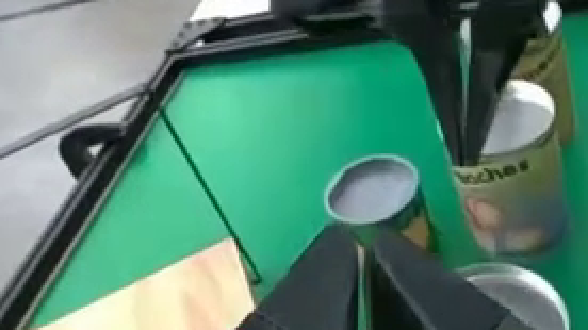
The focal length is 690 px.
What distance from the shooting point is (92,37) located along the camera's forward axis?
3.136 meters

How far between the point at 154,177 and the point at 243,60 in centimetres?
18.5

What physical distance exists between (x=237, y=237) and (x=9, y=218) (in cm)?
195.3

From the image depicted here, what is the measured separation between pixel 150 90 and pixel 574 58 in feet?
1.424

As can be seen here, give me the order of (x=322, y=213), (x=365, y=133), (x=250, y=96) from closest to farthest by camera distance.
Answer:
(x=322, y=213), (x=365, y=133), (x=250, y=96)

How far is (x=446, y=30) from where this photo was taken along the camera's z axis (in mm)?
323

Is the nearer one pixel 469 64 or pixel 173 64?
pixel 469 64

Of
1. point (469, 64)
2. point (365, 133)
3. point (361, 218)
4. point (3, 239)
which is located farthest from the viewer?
point (3, 239)

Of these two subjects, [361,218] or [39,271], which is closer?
[361,218]

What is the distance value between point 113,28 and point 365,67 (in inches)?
105.22

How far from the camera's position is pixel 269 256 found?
525mm

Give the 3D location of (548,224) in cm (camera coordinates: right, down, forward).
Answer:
(15.8, 3.7, 42.9)

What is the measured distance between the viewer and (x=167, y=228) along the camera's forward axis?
1.943ft

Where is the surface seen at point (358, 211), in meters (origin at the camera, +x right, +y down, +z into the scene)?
(0.042, 0.030, 0.450)

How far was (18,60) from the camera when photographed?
127.54 inches

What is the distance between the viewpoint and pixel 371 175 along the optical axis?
1.551 feet

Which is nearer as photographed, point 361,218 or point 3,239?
point 361,218

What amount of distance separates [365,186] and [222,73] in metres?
0.342

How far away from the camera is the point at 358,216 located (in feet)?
1.464

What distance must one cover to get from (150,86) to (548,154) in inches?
19.03

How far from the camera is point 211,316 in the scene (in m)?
0.440

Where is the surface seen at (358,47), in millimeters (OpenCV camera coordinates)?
(66, -120, 701)

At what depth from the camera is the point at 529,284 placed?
1.042ft
